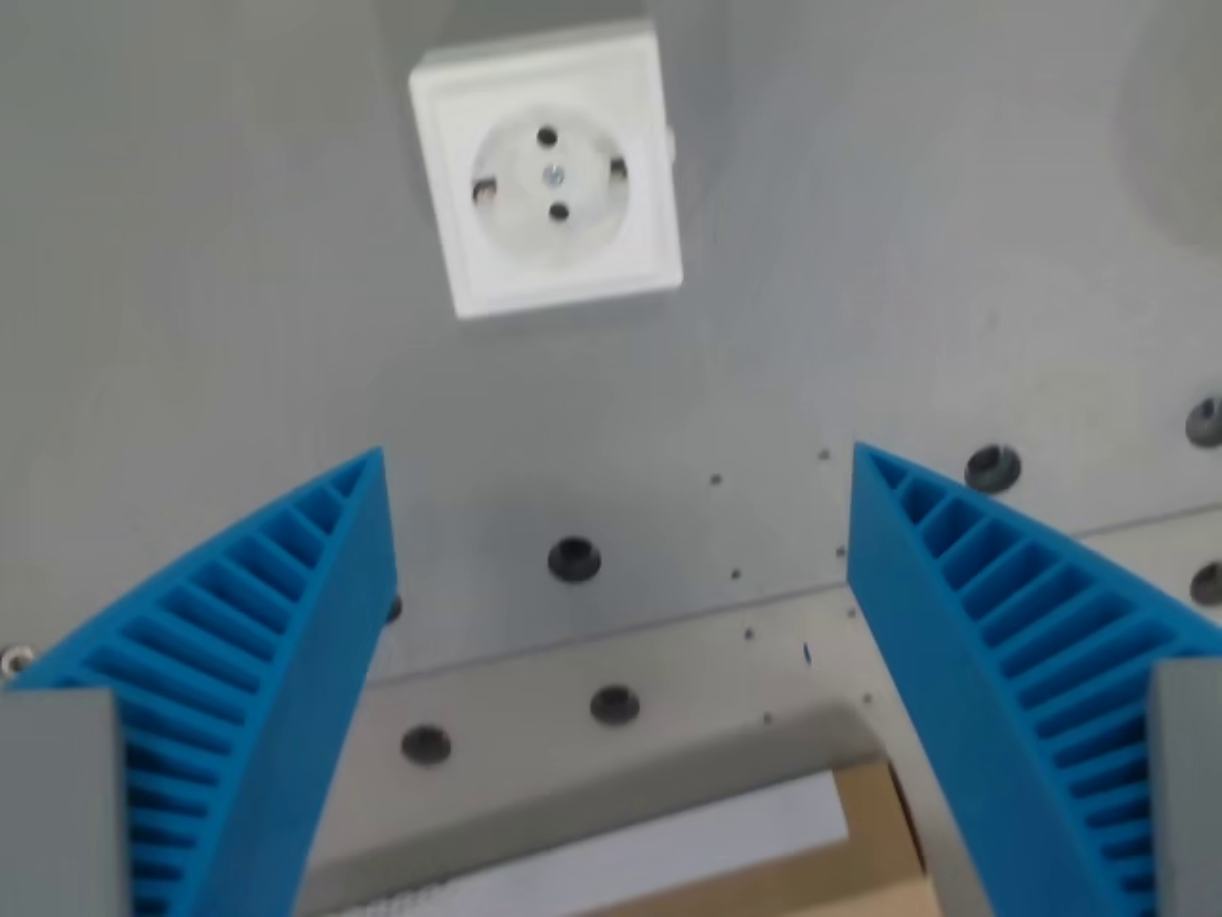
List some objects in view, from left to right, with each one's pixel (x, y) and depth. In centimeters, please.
white power socket: [548, 155], 30.3 cm
cardboard box: [879, 872], 37.9 cm

